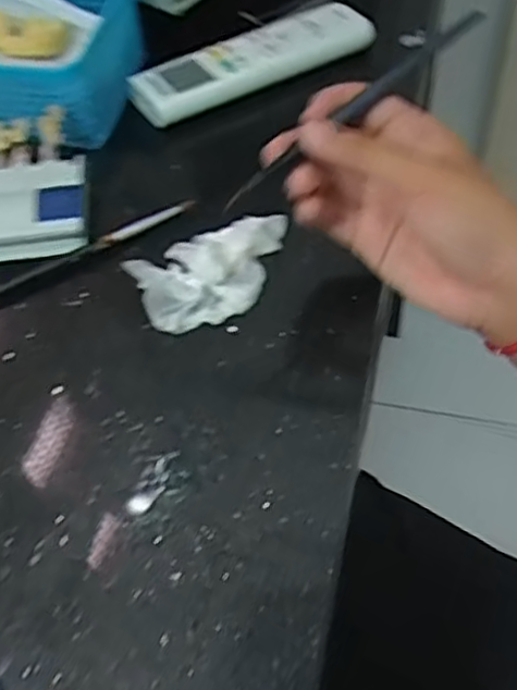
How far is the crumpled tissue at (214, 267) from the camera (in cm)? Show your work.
Edges: (130, 276), (288, 218)
Actual span: about 8.4 cm
Apparent span = sqrt((288 - 130)^2 + (276 - 218)^2) = 168 px
Focal length: about 730 px
Distance from the camera = focal length * actual span / apparent span = 730 * 8.4 / 168 = 36.5 cm
